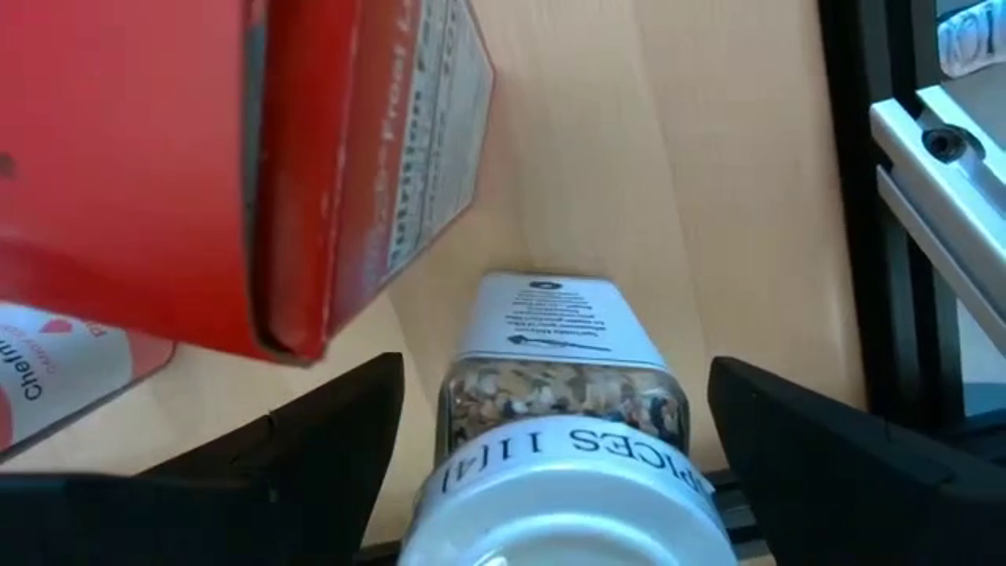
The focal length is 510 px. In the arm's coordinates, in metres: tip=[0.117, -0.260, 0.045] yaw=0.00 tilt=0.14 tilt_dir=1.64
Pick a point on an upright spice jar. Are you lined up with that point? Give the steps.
Upright spice jar: at (552, 401)
Going straight down, the gripper lands at: (554, 376)
Offset right in the image ~ -0.002 m
Offset up in the image ~ 0.008 m, ignoring height (the point only appears below the landing spot because of the viewpoint)
Image right, in the arm's axes = (cos(yaw), sin(yaw)) = (cos(0.00), sin(0.00)) = (1.000, 0.000)
Image up, in the arm's axes = (-sin(yaw), cos(yaw)) = (0.000, 1.000)
Move = offset right * image right + offset up * image up = -0.002 * (1.000, 0.000) + 0.008 * (0.000, 1.000) = (-0.002, 0.008) m
Goal = tip + move = (0.117, -0.260) + (-0.002, 0.008) = (0.115, -0.252) m
Length of the move = sqrt((-0.002)**2 + 0.008**2) = 0.008 m
Lined up (within 0.02 m)? 0.008 < 0.02, so yes
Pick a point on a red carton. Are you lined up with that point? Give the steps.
Red carton: at (236, 158)
Going straight down, the gripper lands at: (554, 376)
Offset right in the image ~ -0.027 m
Offset up in the image ~ 0.043 m
Image right, in the arm's axes = (cos(yaw), sin(yaw)) = (cos(0.00), sin(0.00)) = (1.000, 0.000)
Image up, in the arm's axes = (-sin(yaw), cos(yaw)) = (0.000, 1.000)
Move = offset right * image right + offset up * image up = -0.027 * (1.000, 0.000) + 0.043 * (0.000, 1.000) = (-0.027, 0.043) m
Goal = tip + move = (0.117, -0.260) + (-0.027, 0.043) = (0.090, -0.217) m
Length of the move = sqrt((-0.027)**2 + 0.043**2) = 0.051 m
Lined up (within 0.02 m)? 0.051 >= 0.02, so no
